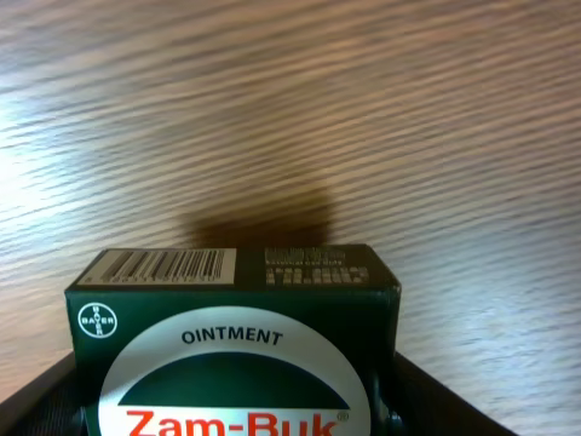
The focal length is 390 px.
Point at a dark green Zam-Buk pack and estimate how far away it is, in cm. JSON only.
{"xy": [234, 339], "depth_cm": 7.4}
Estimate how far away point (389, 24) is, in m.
0.09
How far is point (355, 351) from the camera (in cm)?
7.4
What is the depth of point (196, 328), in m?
0.07
